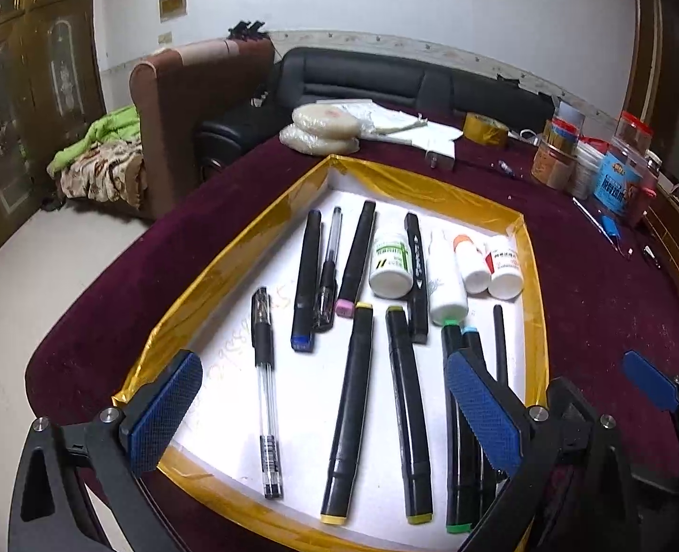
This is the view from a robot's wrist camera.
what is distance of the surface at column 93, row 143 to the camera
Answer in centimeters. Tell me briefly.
Looking through the camera, the surface at column 93, row 143 is about 129.9 centimetres away.
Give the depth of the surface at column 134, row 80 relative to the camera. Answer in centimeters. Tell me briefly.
In camera coordinates, the surface at column 134, row 80 has a depth of 78.4 centimetres.
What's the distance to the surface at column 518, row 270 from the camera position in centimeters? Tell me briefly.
The camera sees the surface at column 518, row 270 at a depth of 21.5 centimetres.
